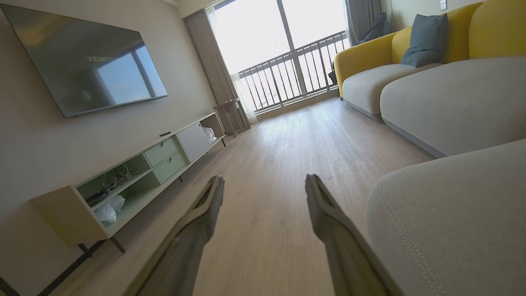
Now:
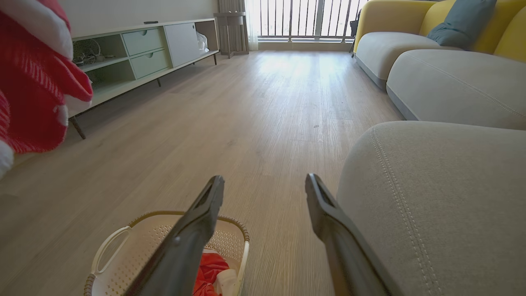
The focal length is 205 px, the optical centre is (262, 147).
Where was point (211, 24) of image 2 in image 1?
[213, 117]
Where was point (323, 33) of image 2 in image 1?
[308, 89]
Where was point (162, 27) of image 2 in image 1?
[174, 135]
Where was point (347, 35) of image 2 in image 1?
[330, 84]
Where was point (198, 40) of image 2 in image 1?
[206, 133]
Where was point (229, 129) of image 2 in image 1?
[251, 207]
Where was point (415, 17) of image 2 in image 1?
[383, 51]
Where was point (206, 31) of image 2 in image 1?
[210, 124]
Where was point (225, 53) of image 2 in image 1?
[230, 134]
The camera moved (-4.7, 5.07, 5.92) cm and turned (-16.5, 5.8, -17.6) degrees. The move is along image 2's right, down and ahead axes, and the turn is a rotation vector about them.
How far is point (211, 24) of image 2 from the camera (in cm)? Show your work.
In image 1: (213, 117)
Lens distortion: small
Corrected for the turn = (213, 117) rotated by (16.5, -5.8, 17.6) degrees = (207, 32)
Parallax in y = 32 - 24 = 8 px, too small to triangulate
Depth by eye: about 225.3 cm
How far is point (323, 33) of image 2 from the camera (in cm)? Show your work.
In image 1: (308, 89)
Lens distortion: small
Corrected for the turn = (308, 89) rotated by (16.5, -5.8, 17.6) degrees = (317, 37)
Parallax in x = 317 - 323 = -6 px, too small to triangulate
Depth by eye: about 305.1 cm
